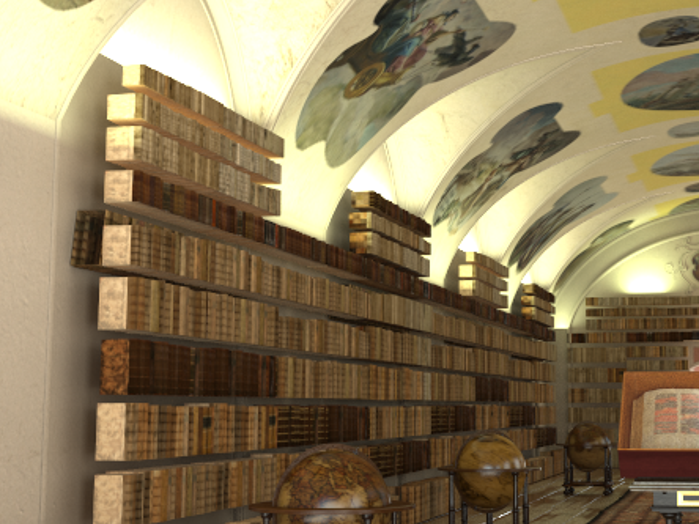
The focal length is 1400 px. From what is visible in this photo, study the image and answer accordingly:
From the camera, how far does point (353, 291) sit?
19.1m

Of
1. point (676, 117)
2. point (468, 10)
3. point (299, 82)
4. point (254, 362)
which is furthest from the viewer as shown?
point (676, 117)

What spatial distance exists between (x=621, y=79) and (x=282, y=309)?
875cm

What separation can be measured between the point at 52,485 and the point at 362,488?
3193 mm

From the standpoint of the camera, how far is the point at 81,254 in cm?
1285

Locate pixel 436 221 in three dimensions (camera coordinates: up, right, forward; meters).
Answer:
(0.74, 1.58, 25.17)

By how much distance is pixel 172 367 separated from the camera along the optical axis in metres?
13.1

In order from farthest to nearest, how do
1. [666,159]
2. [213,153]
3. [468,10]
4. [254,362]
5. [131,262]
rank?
[666,159], [468,10], [254,362], [213,153], [131,262]

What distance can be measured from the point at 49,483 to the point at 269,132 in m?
5.17

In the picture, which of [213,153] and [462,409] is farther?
[462,409]

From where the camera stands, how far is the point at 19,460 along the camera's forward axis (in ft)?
38.1

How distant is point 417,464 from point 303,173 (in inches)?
251

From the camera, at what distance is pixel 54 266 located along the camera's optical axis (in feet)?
40.1

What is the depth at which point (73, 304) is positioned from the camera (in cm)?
1273

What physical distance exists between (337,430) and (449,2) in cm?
567

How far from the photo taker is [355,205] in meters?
20.2

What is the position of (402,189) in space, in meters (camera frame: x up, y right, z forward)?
(1.26, 0.92, 24.14)

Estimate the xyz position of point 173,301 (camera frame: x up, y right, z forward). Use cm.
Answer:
(-36, -164, 1331)

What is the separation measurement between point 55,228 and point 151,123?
1353 millimetres

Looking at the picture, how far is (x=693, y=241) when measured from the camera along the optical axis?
40015 mm

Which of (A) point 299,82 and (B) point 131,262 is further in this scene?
(A) point 299,82

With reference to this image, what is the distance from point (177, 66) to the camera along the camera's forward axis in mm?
15056

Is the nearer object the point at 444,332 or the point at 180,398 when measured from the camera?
the point at 180,398
